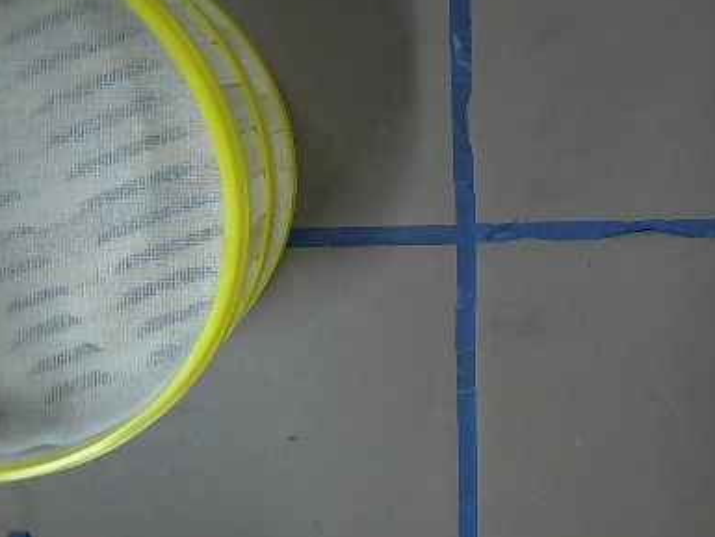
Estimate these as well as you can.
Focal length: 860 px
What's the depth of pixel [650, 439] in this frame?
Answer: 441 millimetres
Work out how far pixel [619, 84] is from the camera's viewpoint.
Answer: 402 millimetres
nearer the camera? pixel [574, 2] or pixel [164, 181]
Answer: pixel [164, 181]
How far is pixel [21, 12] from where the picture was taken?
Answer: 332 millimetres
